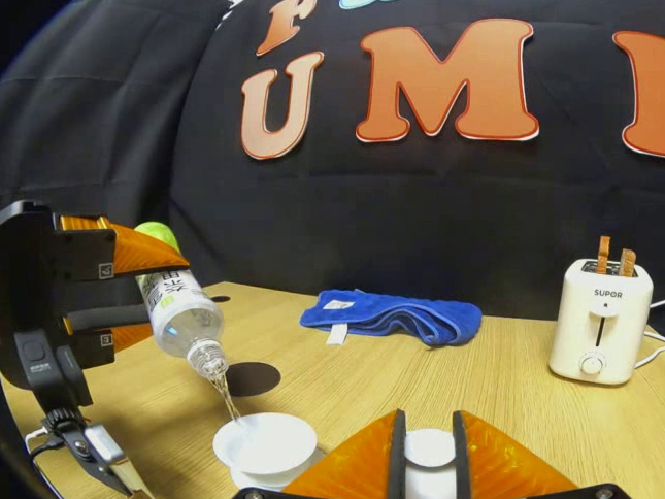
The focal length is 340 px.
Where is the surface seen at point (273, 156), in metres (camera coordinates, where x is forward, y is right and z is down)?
(0.818, -0.163, -0.270)

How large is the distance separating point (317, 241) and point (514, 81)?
568mm

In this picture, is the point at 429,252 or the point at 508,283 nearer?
the point at 508,283

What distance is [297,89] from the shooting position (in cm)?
76.0

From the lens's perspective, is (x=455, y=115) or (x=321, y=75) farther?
(x=321, y=75)

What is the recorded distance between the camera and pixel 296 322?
0.657 meters

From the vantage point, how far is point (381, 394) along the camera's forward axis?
0.365 metres

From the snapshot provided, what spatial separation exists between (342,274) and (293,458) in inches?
22.90

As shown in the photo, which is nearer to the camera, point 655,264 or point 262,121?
point 655,264

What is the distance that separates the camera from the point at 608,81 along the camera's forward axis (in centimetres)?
33.1

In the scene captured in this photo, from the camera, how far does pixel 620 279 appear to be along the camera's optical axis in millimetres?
259

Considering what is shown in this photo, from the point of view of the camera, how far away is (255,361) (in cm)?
48.0

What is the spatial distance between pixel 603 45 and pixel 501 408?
0.678 m

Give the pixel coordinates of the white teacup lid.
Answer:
(432, 445)

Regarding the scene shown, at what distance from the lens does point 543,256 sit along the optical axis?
0.484 metres

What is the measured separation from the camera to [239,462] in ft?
0.576

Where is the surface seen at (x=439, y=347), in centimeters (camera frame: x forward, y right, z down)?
(48.4, 16.6, 18.0)

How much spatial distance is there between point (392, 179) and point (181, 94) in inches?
38.29
